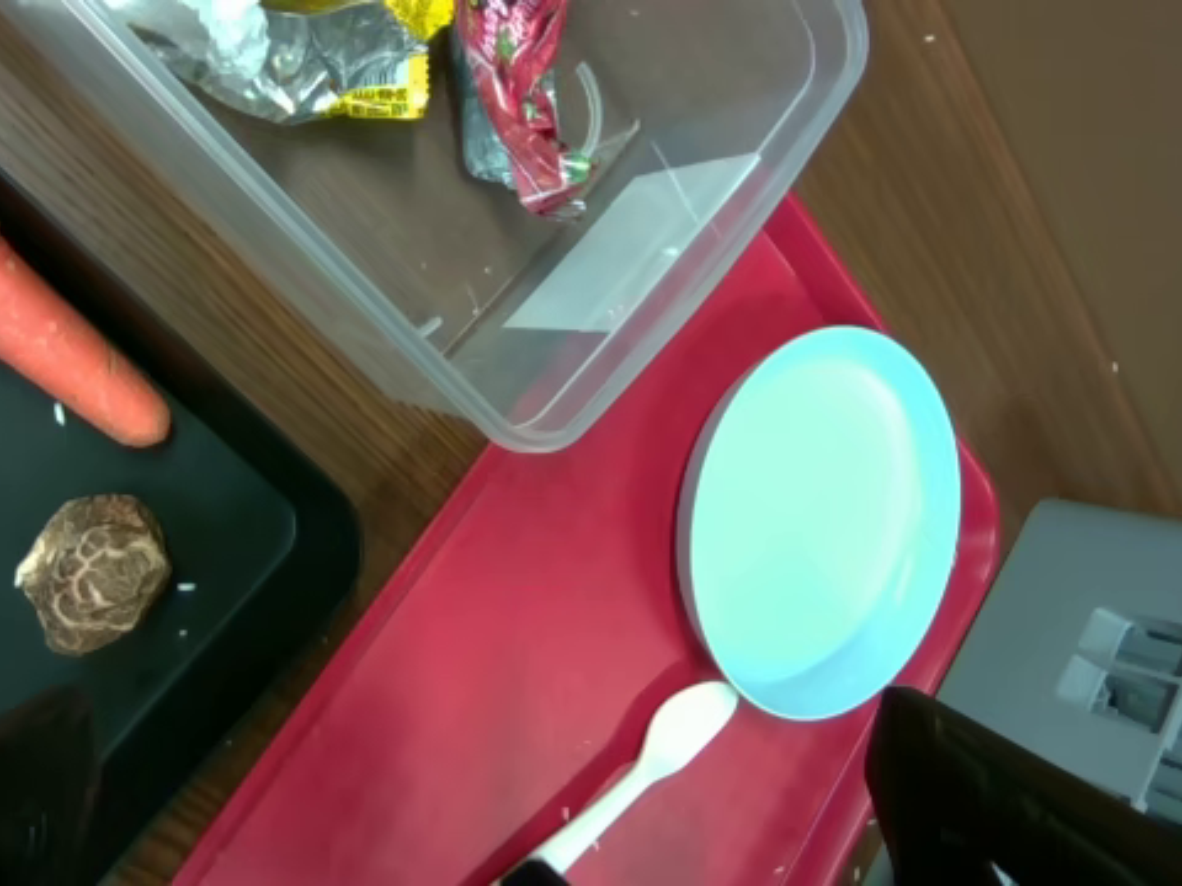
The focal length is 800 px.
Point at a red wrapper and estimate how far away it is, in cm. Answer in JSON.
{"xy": [506, 70], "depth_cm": 28.1}
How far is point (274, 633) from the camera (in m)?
0.25
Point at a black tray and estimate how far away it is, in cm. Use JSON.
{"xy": [254, 515], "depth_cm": 26.6}
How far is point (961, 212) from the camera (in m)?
0.44
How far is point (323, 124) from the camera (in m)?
0.27
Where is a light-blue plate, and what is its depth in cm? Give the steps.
Location: (818, 503)
Opposite edges: (818, 331), (818, 717)
Span in the image = 717 - 331 = 386 px
True span ~ 18.4 cm
Depth = focal length * true span / span in the image = 800 * 18.4 / 386 = 38.1 cm
